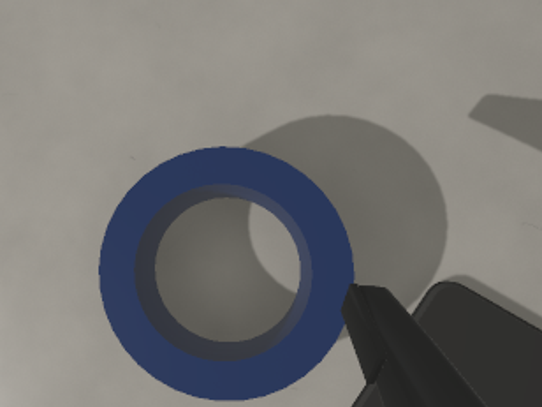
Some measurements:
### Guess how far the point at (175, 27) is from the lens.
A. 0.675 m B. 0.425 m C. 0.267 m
C. 0.267 m

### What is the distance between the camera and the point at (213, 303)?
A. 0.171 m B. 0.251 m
B. 0.251 m

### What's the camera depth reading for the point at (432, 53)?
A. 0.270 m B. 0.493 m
A. 0.270 m

